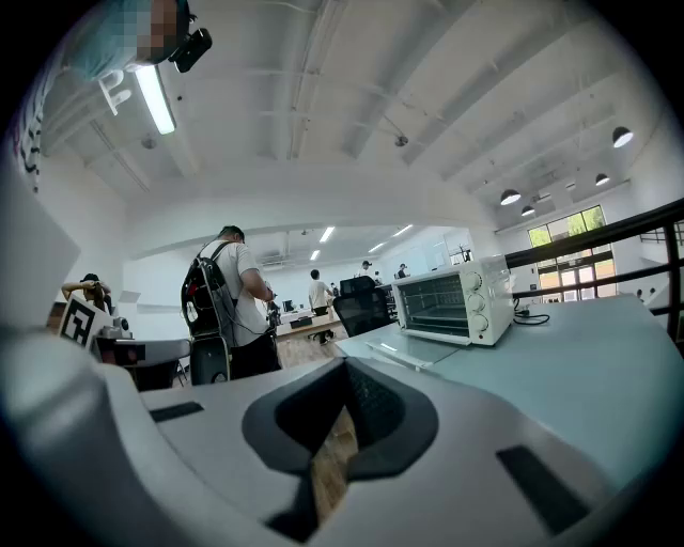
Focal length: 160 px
[request] For this image, is the camera closer to point x=469, y=211 or not, when compared with point x=335, y=213?
[reply] No.
[request] I'd like to know which is nearer the camera: point x=313, y=140 or point x=337, y=173. Reply in plain English.
[reply] Point x=313, y=140 is nearer the lens.
[request] If you measured from the camera, would point x=231, y=253 or point x=331, y=206 be closer? Reply in plain English.
[reply] Point x=231, y=253, by the look of it.
[request] So how far away from us is point x=219, y=155 in this picture (feet)? Reply in plain English.
[reply] That's 5.8 ft.
